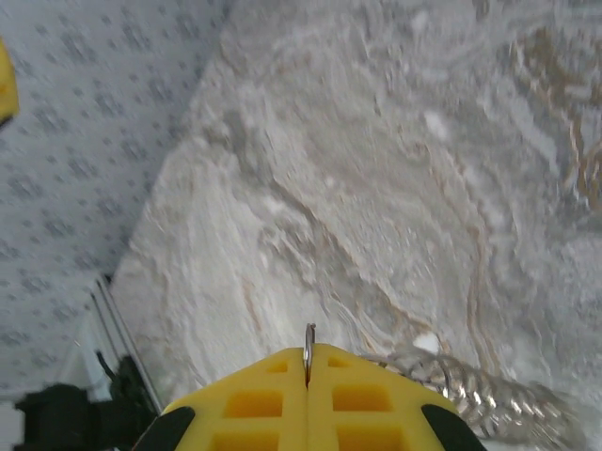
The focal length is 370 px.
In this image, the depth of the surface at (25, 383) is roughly 28.5 in.
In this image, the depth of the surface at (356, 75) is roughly 14.9 in.
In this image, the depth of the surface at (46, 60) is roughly 20.6 in.
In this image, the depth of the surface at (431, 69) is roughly 12.7 in.
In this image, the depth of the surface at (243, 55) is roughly 21.1 in.
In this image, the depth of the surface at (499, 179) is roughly 10.5 in.
